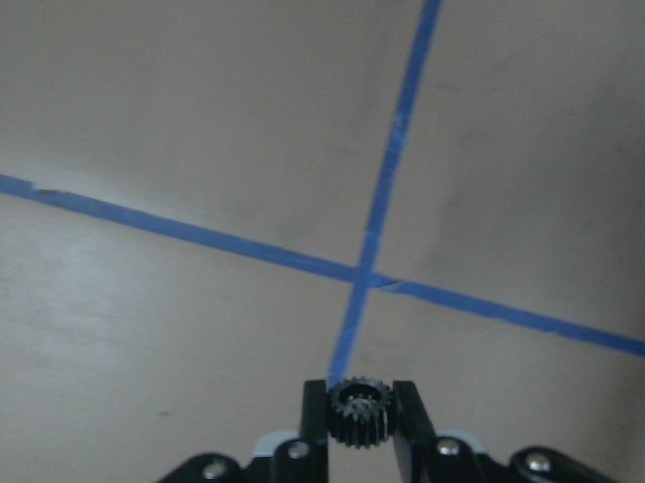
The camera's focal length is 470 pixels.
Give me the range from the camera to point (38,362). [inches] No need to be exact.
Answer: 11 in
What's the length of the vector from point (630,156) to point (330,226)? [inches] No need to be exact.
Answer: 7 in
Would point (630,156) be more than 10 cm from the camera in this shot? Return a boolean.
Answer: True
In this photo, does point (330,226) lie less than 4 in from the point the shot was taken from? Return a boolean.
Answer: False
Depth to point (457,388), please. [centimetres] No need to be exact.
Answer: 29 cm
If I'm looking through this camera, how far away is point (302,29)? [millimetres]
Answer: 258 mm
